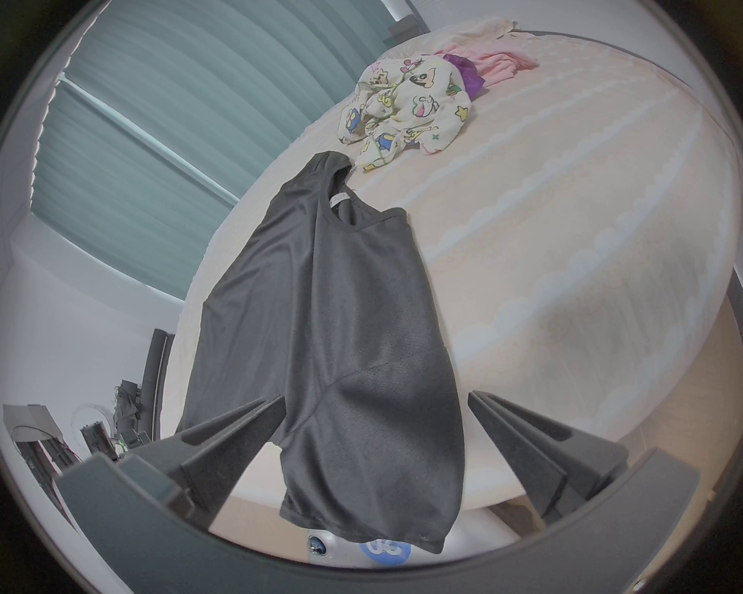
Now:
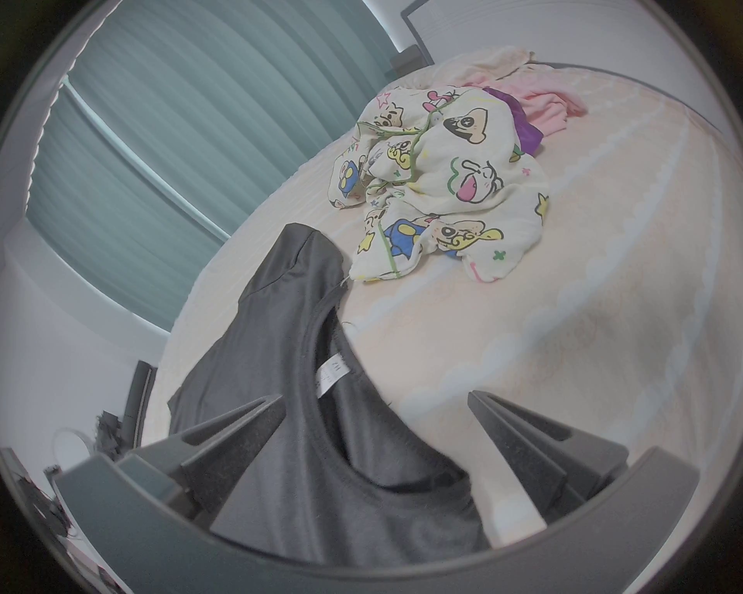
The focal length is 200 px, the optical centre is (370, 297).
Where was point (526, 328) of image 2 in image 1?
[451, 165]
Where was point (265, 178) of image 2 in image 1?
[271, 142]
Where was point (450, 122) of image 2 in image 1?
[413, 77]
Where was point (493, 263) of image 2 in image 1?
[433, 141]
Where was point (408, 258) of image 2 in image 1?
[388, 150]
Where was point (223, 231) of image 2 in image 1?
[233, 195]
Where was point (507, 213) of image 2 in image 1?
[440, 117]
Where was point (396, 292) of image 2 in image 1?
[383, 170]
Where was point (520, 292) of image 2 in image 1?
[449, 153]
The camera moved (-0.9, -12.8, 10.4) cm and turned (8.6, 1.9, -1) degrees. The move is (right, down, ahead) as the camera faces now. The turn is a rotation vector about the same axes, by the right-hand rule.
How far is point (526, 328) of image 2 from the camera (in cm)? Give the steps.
Same point in image 1: (451, 165)
Lens distortion: too large to triangulate
Estimated depth ~ 9.8 cm
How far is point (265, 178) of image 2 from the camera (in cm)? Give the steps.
Same point in image 1: (271, 142)
Lens distortion: too large to triangulate
Estimated depth ~ 115.9 cm
